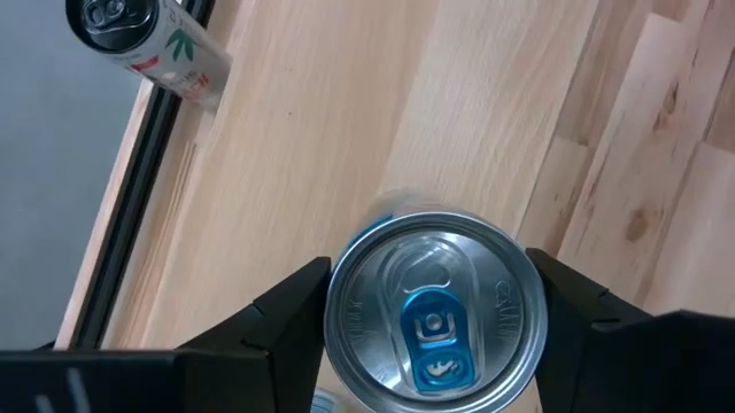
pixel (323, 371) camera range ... 229 mm
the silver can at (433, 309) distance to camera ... 88 mm
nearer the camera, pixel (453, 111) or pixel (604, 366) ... pixel (604, 366)
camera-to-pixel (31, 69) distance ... 1196 mm
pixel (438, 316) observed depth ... 88 mm
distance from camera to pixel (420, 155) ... 224 mm
